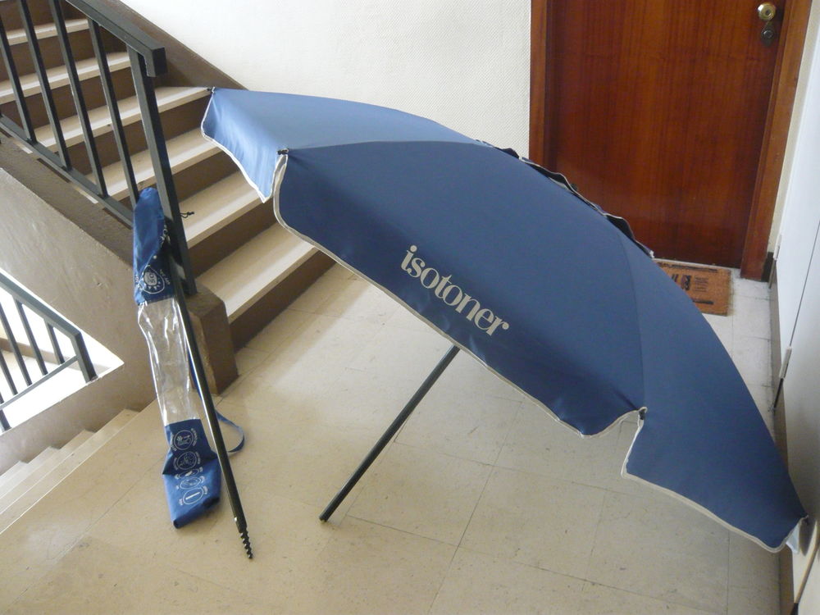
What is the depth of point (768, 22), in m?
2.285
